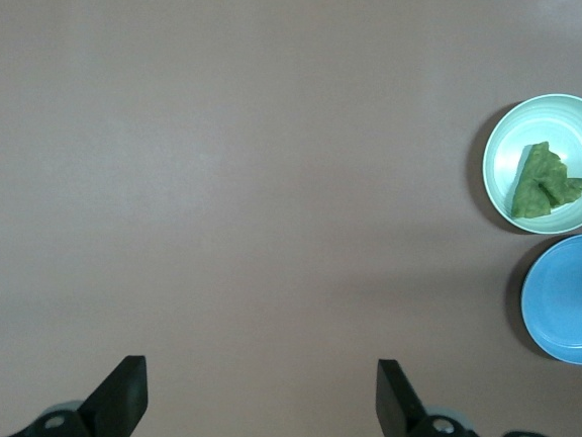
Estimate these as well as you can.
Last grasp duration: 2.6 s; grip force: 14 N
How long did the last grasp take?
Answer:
2.6 s
The mint plate at (496,154) — depth?
Answer:
Depth: 58.0 cm.
distance camera the table at (261,372)
Answer:
60.2 cm or so.
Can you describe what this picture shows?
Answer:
A smooth grey-beige surface seen from above, with a mint green dish holding a green leaf and a blue dish at the right edge, and two black gripper fingers at the bottom.
Report the depth value at the lettuce at (541,180).
Answer:
I'd estimate 56.6 cm.
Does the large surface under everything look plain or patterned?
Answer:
Plain
